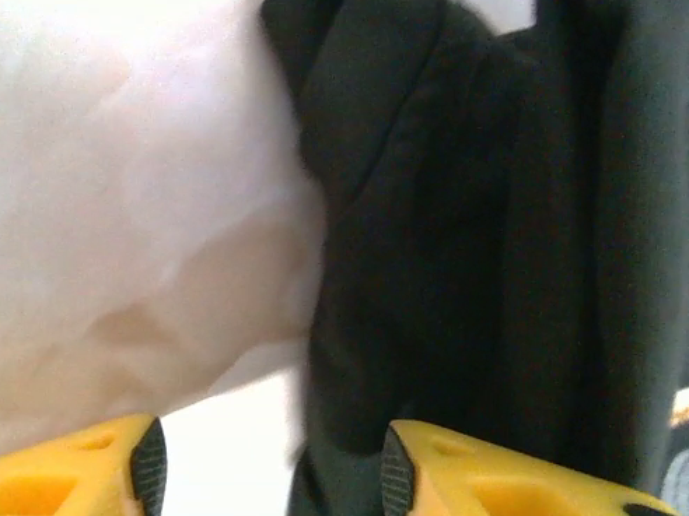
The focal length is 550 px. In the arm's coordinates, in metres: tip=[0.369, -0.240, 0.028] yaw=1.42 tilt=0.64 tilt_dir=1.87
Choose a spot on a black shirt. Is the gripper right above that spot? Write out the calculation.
Black shirt: pixel (461, 225)
Going straight down, the gripper lands at: (238, 415)
Offset right in the picture ≈ 0.030 m
Offset up in the picture ≈ 0.037 m
Picture right, in the arm's axes = (cos(yaw), sin(yaw)) = (cos(1.42), sin(1.42)) = (0.150, 0.989)
Picture up, in the arm's axes = (-sin(yaw), cos(yaw)) = (-0.989, 0.150)
Move = offset right * picture right + offset up * picture up = 0.030 * (0.150, 0.989) + 0.037 * (-0.989, 0.150) = (-0.032, 0.035) m
New position = tip + move = (0.369, -0.240) + (-0.032, 0.035) = (0.337, -0.205) m
Distance to move = sqrt((-0.032)^2 + 0.035^2) = 0.047 m
Lined up (within 0.02 m)? 0.047 >= 0.02, so no
